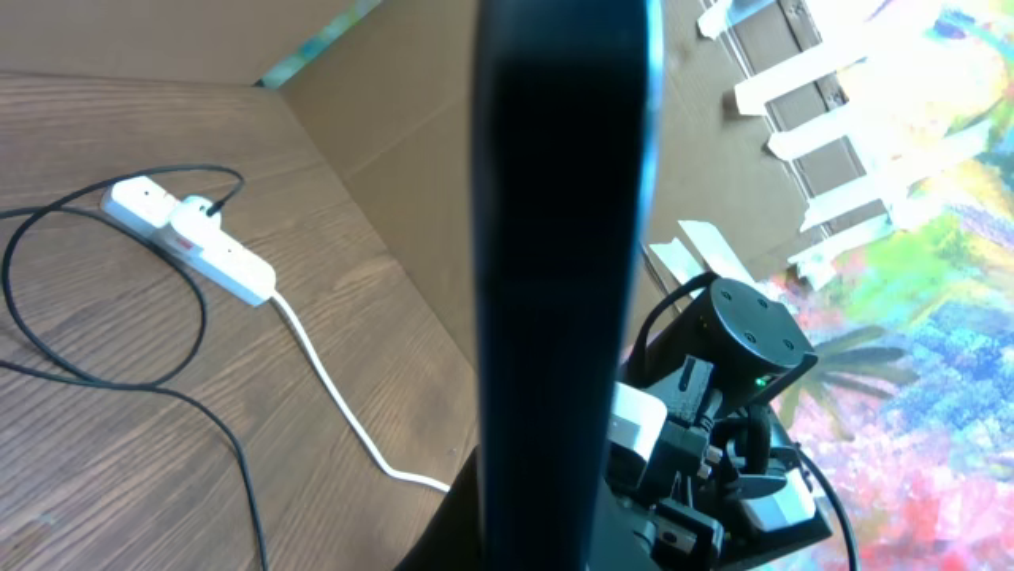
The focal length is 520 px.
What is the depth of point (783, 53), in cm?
87.2
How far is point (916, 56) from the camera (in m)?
0.855
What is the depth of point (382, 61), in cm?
95.7
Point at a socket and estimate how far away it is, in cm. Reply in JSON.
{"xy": [170, 221], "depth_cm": 56.2}
